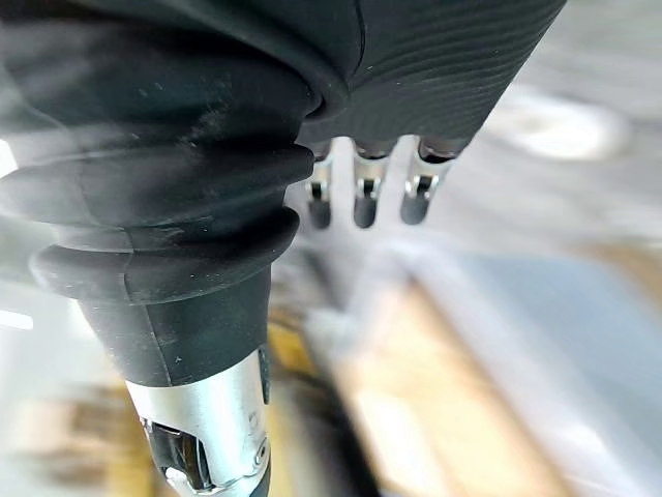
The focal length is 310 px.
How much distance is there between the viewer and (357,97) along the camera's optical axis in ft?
0.23

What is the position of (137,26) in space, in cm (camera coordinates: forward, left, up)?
(3.9, 2.3, 2.9)

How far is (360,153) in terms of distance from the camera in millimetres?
141

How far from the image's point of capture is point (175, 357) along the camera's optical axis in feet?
0.24

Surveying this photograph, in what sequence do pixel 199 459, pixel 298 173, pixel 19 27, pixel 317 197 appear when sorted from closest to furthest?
pixel 19 27, pixel 298 173, pixel 199 459, pixel 317 197

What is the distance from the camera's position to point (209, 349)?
0.08 metres

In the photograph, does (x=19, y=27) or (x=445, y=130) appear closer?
(x=19, y=27)

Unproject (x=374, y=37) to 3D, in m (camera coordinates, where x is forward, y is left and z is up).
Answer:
(0.053, -0.009, 0.037)

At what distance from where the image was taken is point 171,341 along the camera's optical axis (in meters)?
0.07

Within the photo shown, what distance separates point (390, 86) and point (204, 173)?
0.145ft

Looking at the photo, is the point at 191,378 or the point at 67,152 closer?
the point at 67,152

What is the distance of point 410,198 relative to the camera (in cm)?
15.6

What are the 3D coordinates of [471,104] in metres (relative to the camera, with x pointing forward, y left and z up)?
(0.074, -0.035, 0.037)

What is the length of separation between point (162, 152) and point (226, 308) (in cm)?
3.7

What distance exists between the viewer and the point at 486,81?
0.218ft

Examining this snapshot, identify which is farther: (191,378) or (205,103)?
(191,378)

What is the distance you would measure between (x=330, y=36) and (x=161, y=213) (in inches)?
1.53

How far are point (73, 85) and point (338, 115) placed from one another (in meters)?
0.05

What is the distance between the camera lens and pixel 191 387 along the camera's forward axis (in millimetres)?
82

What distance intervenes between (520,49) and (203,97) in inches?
2.38

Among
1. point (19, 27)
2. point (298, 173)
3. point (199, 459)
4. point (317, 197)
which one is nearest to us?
point (19, 27)

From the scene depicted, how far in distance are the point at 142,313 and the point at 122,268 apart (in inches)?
0.52

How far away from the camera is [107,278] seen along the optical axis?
0.06 m
